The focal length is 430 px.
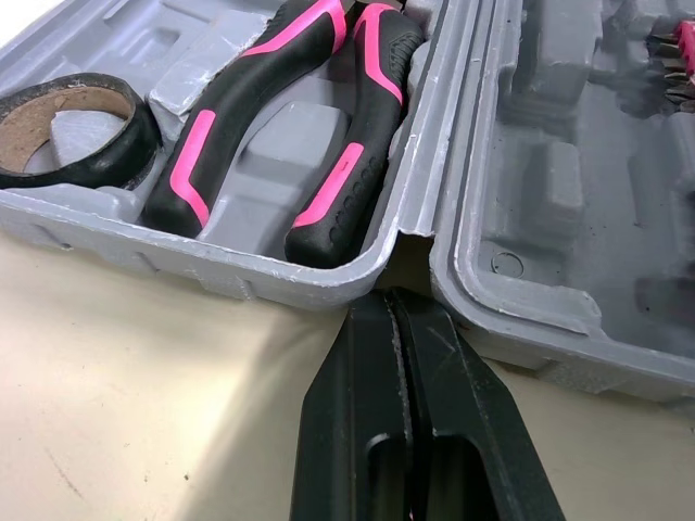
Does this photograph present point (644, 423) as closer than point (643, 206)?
Yes

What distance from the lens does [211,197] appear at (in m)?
0.102

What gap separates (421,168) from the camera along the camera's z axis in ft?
0.303

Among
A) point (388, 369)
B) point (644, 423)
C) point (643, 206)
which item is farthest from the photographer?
point (643, 206)

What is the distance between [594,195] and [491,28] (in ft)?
0.193

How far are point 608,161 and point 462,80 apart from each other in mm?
50

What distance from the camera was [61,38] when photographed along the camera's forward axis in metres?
0.126

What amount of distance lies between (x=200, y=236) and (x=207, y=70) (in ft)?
0.163

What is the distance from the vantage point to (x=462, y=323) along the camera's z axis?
0.079 meters

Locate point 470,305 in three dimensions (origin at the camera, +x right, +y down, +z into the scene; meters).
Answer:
(0.022, 0.008, 0.077)

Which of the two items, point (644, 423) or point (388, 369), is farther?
point (644, 423)

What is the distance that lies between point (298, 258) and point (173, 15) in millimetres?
124

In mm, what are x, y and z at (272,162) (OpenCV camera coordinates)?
(-21, -27, 114)

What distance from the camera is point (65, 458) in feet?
0.289

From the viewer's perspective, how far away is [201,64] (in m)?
0.122

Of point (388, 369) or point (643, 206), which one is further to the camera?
point (643, 206)

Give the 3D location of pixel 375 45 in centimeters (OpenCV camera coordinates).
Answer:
(0.8, -6.3, 12.2)

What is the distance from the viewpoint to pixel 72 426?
0.091 meters

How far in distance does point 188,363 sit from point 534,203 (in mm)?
95

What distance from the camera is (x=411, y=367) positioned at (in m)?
0.065

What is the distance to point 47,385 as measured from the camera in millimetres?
96

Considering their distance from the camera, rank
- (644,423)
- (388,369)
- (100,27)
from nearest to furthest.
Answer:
(388,369), (644,423), (100,27)

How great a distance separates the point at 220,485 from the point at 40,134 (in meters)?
0.106
